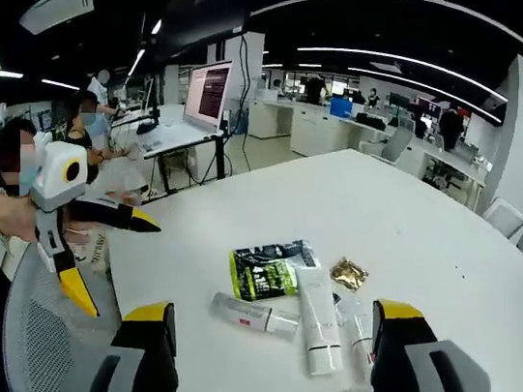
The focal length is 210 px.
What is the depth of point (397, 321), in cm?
6.7
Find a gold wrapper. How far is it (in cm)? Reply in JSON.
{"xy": [346, 273], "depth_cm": 35.2}
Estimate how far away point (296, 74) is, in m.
4.750
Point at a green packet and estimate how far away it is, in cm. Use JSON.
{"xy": [262, 270], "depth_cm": 34.6}
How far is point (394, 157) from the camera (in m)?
1.663
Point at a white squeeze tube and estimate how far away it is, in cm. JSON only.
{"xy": [320, 324], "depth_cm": 24.0}
